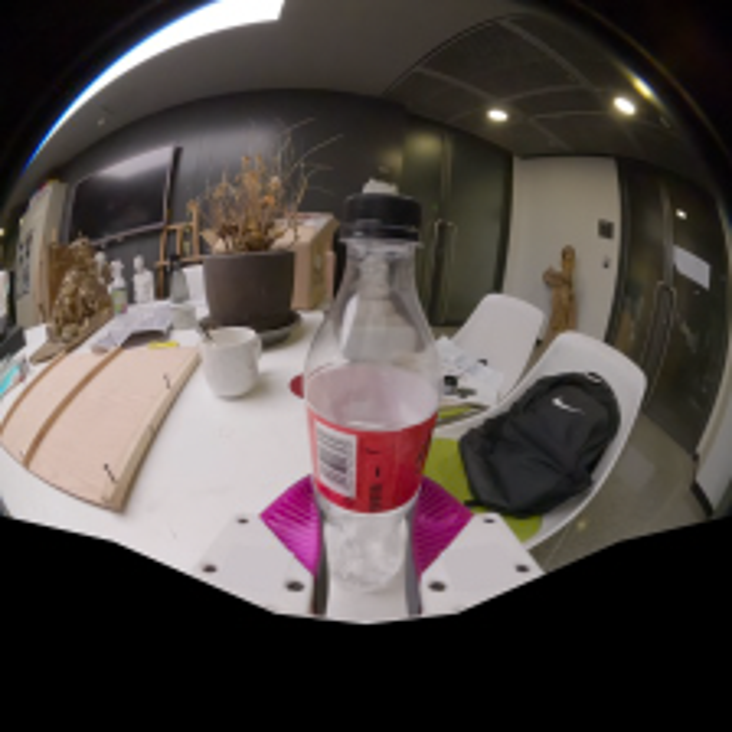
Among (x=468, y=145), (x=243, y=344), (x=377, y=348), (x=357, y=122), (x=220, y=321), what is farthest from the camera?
(x=468, y=145)

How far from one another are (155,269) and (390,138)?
269.6 cm

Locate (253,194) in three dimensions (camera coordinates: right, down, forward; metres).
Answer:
(-0.280, -0.416, 0.566)

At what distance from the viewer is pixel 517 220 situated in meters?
3.189

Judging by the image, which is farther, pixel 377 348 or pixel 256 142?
pixel 256 142

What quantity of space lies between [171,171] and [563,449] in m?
3.217

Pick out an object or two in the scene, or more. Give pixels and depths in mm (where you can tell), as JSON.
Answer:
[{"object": "potted dry plant", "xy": [236, 269], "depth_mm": 512}, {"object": "white cup", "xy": [230, 361], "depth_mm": 370}, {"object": "green sheet", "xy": [449, 465], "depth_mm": 703}, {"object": "black bag", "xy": [550, 442], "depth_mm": 545}, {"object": "white table", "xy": [214, 475], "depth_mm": 258}, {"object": "clear plastic water bottle", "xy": [370, 361]}]

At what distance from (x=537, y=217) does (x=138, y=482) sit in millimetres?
4185

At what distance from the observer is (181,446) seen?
287 millimetres

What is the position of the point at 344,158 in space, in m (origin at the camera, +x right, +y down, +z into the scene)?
(-0.224, -2.004, 2.238)

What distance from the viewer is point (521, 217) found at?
313.6cm

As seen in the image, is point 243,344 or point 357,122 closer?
point 243,344

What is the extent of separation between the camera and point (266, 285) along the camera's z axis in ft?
1.827

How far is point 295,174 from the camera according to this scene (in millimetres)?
2150

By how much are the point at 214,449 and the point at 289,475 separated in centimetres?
10.4

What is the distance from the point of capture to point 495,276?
11.463ft

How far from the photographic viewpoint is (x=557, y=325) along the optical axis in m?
2.615

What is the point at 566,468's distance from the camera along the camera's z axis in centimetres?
48.8
